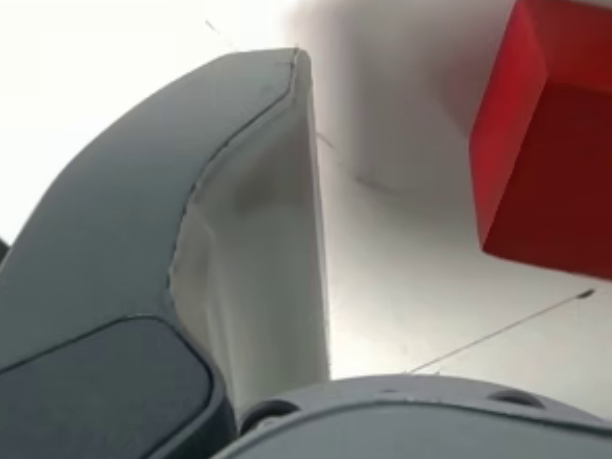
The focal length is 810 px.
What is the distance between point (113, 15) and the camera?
17.8cm

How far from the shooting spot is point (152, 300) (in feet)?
0.256

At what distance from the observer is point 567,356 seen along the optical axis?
0.229 metres

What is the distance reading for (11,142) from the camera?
0.669ft

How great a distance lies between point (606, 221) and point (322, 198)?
8.0 cm

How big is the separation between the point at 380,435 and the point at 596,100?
8.5 cm

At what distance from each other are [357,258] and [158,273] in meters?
0.138

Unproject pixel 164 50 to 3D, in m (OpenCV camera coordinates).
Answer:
(-0.032, -0.041, 0.182)

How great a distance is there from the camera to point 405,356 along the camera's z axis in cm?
23.6

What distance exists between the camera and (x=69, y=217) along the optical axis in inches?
3.48

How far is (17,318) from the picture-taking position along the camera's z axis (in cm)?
7.8

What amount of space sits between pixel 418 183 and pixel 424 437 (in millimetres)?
141

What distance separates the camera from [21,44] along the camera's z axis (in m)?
0.185

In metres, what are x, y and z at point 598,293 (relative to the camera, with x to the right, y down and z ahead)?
(0.076, 0.016, 0.213)

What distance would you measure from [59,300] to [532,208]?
0.089 m

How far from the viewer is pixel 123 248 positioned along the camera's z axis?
0.274 ft

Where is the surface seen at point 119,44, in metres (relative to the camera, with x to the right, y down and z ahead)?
(-0.043, -0.042, 0.182)
